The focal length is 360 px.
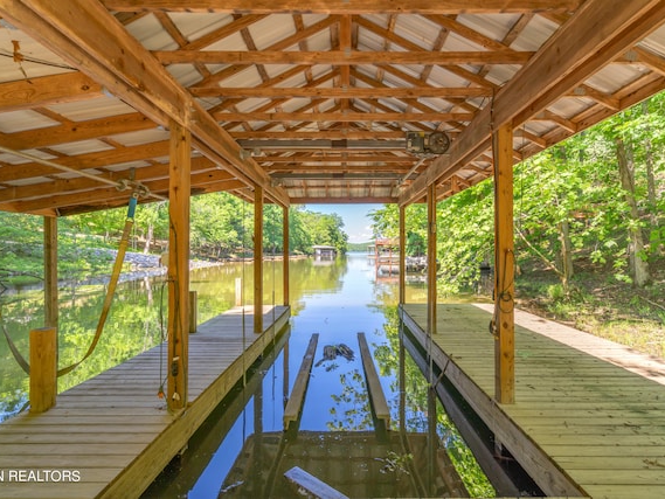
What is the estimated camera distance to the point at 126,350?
615 cm

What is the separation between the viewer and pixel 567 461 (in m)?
2.16

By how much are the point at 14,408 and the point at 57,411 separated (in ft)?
5.57

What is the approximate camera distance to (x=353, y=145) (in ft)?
16.1

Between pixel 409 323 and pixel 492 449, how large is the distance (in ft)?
14.4

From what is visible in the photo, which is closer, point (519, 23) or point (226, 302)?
point (519, 23)

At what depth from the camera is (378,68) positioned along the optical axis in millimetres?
3694

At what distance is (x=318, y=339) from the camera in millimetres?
7134

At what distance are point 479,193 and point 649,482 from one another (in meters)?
9.36

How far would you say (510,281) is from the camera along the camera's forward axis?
9.68 ft

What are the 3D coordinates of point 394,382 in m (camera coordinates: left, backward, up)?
(-0.88, -5.01, -1.87)

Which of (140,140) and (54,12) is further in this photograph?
(140,140)

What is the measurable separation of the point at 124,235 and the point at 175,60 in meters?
1.42

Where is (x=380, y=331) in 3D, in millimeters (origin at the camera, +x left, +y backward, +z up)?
(-1076, -7937, -1819)

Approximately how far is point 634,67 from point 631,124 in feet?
15.4

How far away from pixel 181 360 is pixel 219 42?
8.39ft

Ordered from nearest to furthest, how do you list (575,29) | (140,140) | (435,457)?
(575,29) → (435,457) → (140,140)

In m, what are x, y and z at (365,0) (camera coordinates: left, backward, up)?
(-0.19, -2.03, 1.41)

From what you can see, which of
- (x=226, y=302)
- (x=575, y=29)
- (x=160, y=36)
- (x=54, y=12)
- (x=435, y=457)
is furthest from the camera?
(x=226, y=302)

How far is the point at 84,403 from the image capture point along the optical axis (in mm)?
3207

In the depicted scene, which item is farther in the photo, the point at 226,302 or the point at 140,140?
the point at 226,302

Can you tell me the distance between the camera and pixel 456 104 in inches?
151

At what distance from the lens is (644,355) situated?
4277mm
